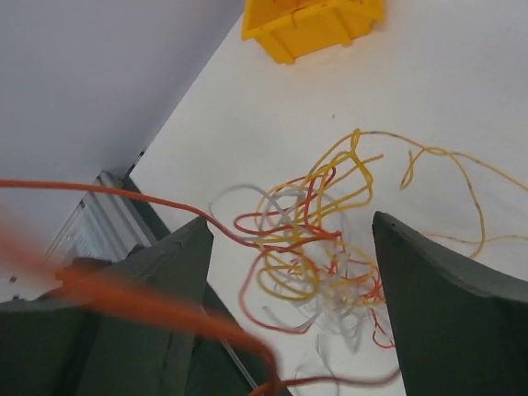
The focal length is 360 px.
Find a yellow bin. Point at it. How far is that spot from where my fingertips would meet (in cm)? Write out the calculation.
Where the fingertips would meet: pixel (289, 221), depth ≈ 14.9 cm
Yellow bin: pixel (291, 25), depth ≈ 45.0 cm
Ahead = object depth − fingertip depth = 45.0 − 14.9 = 30.1 cm
Right of the fingertips ≈ -0.1 cm
Down from the fingertips ≈ -21.2 cm
Straight-line distance = √(ahead² + right² + down²) = √(30.1² + (-0.1)² + (-21.2)²) = 36.8 cm
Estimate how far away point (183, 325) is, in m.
0.111
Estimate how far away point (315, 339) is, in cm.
37.4
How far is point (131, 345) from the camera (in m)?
0.077
